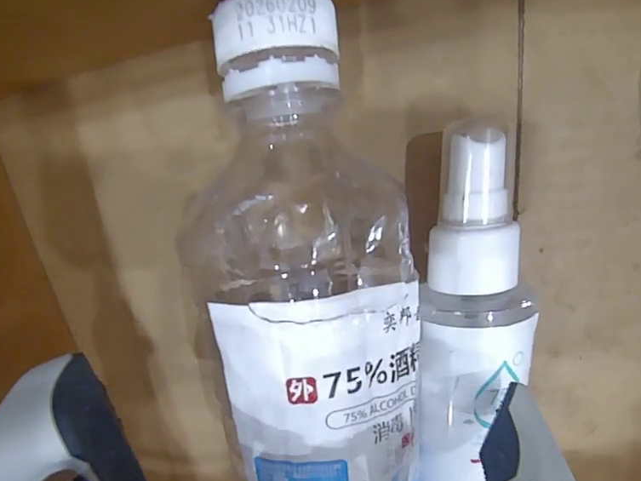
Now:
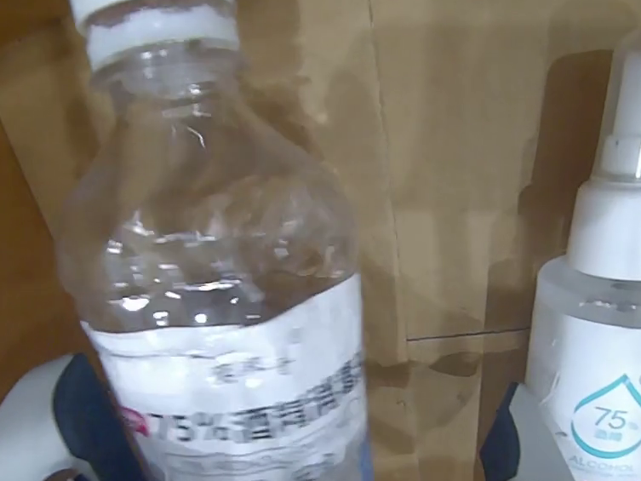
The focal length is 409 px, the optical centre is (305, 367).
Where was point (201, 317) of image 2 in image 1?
moved
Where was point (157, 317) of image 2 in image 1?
moved
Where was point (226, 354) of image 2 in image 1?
moved
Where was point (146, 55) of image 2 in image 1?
moved
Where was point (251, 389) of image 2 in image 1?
moved
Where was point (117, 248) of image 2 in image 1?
moved
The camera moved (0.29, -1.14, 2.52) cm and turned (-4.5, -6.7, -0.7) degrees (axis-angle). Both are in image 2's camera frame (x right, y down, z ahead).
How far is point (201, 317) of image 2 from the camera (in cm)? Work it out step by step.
Match in image 1: it moved, so can't triangulate
Depth ≈ 7.1 cm
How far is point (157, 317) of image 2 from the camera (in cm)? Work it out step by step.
Match in image 1: it moved, so can't triangulate
Depth ≈ 7.1 cm
